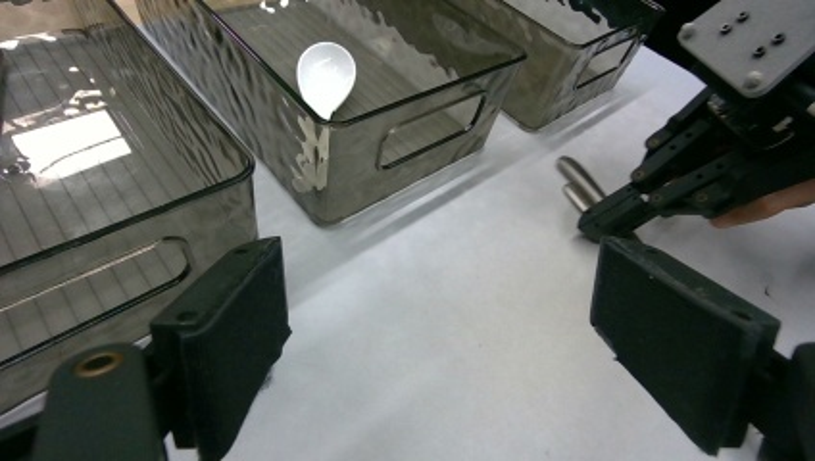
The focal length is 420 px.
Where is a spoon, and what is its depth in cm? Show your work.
Position in the image: (327, 66)
Opposite edges: (303, 53), (347, 97)
Size in pixels = √((347 − 303)² + (97 − 53)²) = 62 px
True size ≈ 4.7 cm
Distance from the camera = focal length × true size / size in pixels = 420 × 4.7 / 62 = 31.8 cm
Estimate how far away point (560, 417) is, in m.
0.201
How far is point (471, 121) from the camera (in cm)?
27.4
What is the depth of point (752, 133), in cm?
21.0
